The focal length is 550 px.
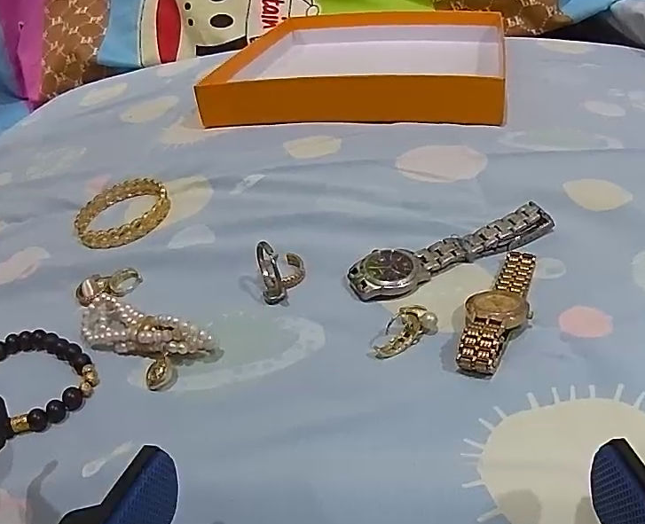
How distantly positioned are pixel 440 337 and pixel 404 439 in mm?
44

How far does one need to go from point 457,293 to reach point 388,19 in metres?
0.375

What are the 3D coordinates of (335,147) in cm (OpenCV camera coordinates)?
(0.7, -6.7, 31.6)

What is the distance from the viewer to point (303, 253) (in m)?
0.239

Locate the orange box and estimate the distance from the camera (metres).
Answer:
[352, 103], 0.338 metres

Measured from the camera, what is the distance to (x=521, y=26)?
533mm

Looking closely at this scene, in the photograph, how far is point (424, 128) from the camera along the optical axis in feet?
1.064

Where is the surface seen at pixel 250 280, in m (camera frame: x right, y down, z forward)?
(-0.030, 0.008, 0.229)

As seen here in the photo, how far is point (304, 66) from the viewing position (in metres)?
0.455

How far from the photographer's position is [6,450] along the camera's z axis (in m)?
0.172

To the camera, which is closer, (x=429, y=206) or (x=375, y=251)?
(x=375, y=251)

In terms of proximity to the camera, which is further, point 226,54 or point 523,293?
point 226,54

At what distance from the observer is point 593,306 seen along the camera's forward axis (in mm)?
185

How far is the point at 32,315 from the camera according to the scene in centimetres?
23.6

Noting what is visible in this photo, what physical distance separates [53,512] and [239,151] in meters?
0.237

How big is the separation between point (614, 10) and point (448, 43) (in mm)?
203

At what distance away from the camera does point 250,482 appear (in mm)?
151
